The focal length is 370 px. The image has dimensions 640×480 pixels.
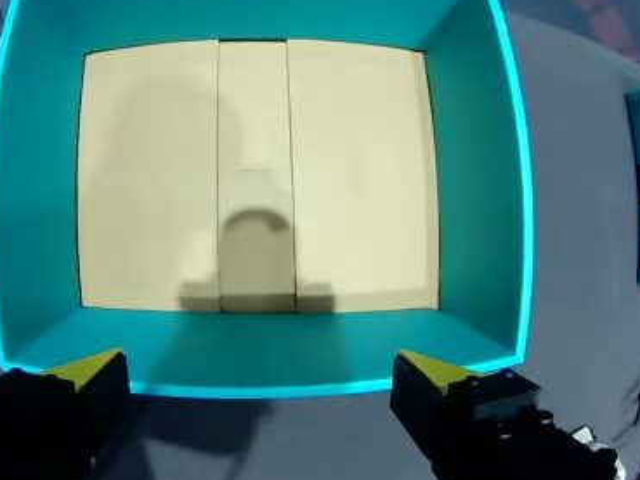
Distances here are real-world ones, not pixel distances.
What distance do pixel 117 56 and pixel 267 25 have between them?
0.515ft

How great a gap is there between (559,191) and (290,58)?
0.352 metres

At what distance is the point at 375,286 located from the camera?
0.345 metres

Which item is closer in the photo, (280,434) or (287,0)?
(287,0)

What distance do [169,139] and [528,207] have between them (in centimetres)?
30.3

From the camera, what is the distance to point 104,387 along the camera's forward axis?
0.088m

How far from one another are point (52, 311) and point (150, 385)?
145mm

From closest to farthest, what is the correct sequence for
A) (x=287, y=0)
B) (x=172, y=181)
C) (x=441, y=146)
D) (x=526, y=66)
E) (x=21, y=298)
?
1. (x=21, y=298)
2. (x=287, y=0)
3. (x=172, y=181)
4. (x=441, y=146)
5. (x=526, y=66)

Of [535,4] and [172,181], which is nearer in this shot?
[172,181]

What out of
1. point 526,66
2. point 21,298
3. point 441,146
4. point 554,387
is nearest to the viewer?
point 21,298

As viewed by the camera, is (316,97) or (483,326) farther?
(316,97)

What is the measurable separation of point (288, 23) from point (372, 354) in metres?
0.287

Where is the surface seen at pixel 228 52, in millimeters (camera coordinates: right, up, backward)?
(-85, 180, -312)

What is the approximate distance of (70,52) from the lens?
0.256 m

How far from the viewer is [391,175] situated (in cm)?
34.3

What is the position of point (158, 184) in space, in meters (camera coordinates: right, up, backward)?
(-0.147, 0.050, -0.310)

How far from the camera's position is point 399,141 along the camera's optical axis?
0.342 meters

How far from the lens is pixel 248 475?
34.6 cm

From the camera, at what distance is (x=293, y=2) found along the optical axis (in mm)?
260

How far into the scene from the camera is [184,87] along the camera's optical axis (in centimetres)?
30.8

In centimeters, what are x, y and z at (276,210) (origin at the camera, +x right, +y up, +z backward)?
(-3.9, 2.6, -32.8)

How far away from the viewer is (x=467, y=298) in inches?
11.98
